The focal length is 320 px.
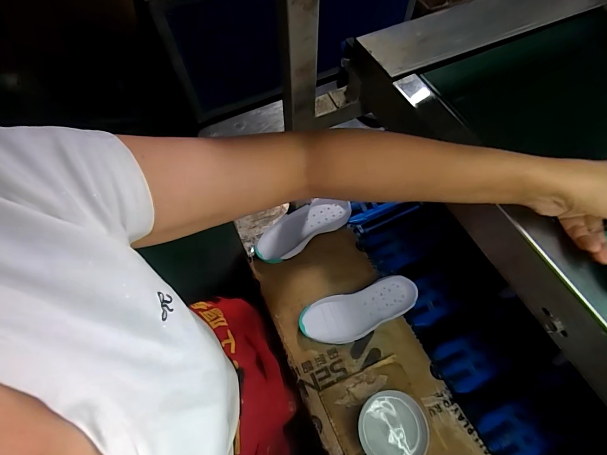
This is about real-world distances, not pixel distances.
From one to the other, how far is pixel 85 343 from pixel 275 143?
8.23 inches

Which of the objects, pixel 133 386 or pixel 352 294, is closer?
pixel 133 386

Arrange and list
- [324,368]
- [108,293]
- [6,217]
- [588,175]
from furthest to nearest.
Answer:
[324,368], [588,175], [108,293], [6,217]

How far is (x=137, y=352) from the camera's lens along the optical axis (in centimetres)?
20.6

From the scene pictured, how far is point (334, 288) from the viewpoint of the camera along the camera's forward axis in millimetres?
701

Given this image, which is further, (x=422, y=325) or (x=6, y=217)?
(x=422, y=325)

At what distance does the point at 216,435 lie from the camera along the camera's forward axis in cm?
25.0

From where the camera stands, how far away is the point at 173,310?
0.24 meters

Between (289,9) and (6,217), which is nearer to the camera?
(6,217)

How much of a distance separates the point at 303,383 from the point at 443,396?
0.26 m

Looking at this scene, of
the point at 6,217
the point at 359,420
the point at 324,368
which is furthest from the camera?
the point at 324,368

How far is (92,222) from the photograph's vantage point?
0.614 feet

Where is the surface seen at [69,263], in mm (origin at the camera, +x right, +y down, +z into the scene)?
(-130, 20, 179)

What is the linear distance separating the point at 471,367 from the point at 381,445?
10.50 inches

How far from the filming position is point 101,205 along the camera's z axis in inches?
7.62

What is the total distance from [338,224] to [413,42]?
39.9cm

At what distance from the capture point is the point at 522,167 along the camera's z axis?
27.0 cm

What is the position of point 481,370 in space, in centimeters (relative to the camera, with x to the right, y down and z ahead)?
(36.8, 29.6, 66.7)

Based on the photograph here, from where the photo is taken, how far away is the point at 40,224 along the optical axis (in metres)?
0.17

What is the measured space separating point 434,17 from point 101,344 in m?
0.57

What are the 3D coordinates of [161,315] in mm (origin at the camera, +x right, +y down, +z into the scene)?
(-98, 60, 221)

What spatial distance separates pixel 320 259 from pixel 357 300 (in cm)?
12.9

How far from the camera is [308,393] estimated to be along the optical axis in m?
0.61
